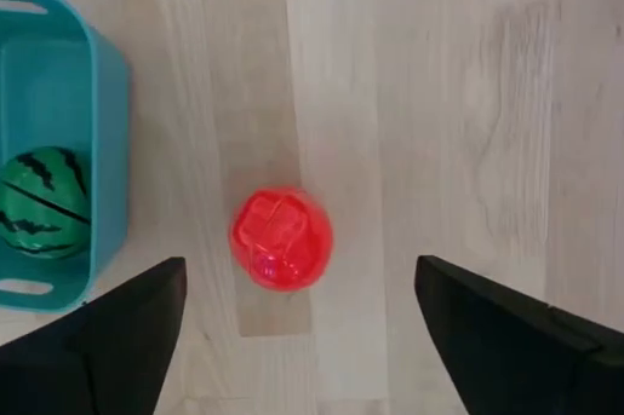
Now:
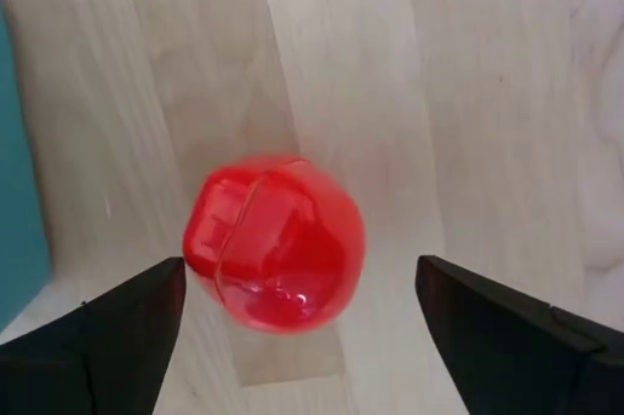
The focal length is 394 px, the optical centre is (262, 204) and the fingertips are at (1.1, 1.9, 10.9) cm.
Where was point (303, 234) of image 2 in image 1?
[301, 234]
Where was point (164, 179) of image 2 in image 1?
[211, 190]
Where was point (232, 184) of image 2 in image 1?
[264, 200]
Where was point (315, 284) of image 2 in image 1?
[304, 261]
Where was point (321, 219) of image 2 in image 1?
[311, 225]
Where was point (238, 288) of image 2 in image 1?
[261, 256]
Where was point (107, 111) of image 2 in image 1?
[181, 142]
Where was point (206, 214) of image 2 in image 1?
[248, 216]
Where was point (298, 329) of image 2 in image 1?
[288, 288]
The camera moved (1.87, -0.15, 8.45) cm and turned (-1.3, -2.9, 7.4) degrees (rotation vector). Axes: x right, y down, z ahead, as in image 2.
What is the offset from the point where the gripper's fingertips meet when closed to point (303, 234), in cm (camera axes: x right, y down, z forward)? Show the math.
Match in image 1: (301, 234)
Lens distortion: small
Corrected for the turn = (301, 234) rotated by (1.3, 2.9, -7.4) degrees = (324, 219)
Shift in x = 324 - 303 = 21 px
Pixels from centre = 324 - 262 = 62 px
Depth = (focal length · move right - pixels from centre · move ahead) / shift = (394 · 1.87 - 62 · 8.45) / 21 = (736.78 - 523.9) / 21 = 212.88 / 21 = 10.1 cm
Right of the camera = (x - centre x) · depth / focal length = (303 - 262) · 10.1 / 394 = 1.1 cm
Down from the camera = (y - centre y) · depth / focal length = (234 - 204) · 10.1 / 394 = 0.8 cm
Offset = (right, down, depth) - fingertips = (1.1, 0.8, 10.1) - (1.1, 1.9, 10.9) = (0.0, -1.1, -0.8) cm
Between the fingers? maybe
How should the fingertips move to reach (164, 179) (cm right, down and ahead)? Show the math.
Match in image 1: (211, 190)
Lens distortion: small
Corrected for the turn = (211, 190) rotated by (1.3, 2.9, -7.4) degrees = (229, 187)
Shift in x = 229 - 164 = 65 px
Pixels from centre = 229 - 262 = -33 px
Depth = (focal length · move right - pixels from centre · move ahead) / shift = (394 · 1.87 - (-33) · 8.45) / 65 = (736.78 - (-278.85)) / 65 = 1015.63 / 65 = 15.6 cm
Right of the camera = (x - centre x) · depth / focal length = (164 - 262) · 15.6 / 394 = -3.9 cm
Down from the camera = (y - centre y) · depth / focal length = (179 - 204) · 15.6 / 394 = -1.0 cm
Offset = (right, down, depth) - fingertips = (-3.9, -1.0, 15.6) - (1.1, 1.9, 10.9) = (-5.0, -2.9, 4.7) cm
Between the fingers? no
